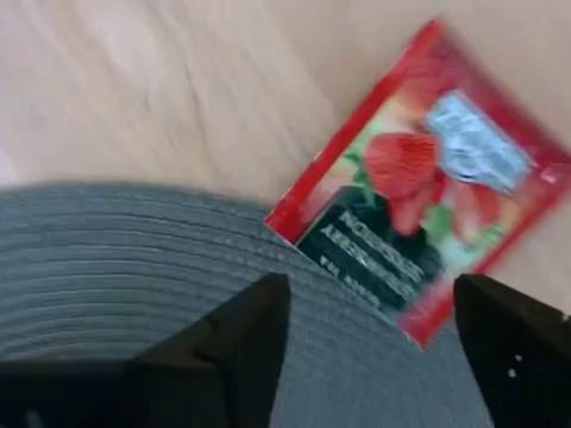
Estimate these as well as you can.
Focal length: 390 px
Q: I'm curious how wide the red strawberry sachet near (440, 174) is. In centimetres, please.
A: ~7.0 cm
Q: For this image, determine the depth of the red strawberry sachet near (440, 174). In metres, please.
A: ~0.110 m
